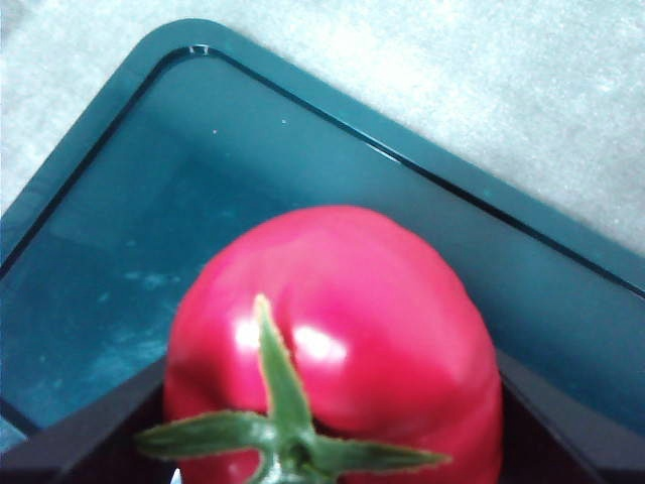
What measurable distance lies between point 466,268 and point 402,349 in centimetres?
7.8

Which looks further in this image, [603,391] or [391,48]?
[391,48]

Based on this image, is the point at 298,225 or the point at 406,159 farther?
the point at 406,159

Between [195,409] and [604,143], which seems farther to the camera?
[604,143]

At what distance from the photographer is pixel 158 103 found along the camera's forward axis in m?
0.166

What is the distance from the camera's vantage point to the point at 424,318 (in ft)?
0.262

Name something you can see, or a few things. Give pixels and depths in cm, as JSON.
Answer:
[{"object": "green star-shaped stem", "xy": [287, 429], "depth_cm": 7.6}]

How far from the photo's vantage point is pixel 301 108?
0.535 ft

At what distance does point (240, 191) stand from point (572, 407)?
0.381ft

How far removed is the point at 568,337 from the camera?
141mm

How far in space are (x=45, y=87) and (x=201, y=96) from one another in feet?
0.205

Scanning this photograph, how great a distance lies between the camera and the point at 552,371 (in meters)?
0.140

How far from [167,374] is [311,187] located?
0.277 feet

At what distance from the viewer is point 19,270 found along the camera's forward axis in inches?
6.12

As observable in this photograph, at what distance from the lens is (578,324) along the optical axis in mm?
142

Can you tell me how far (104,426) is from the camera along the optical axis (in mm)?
80

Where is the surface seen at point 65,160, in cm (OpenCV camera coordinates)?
(-9.3, -2.8, 16.1)

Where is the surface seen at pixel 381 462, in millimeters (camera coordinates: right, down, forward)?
(8, 36, 74)
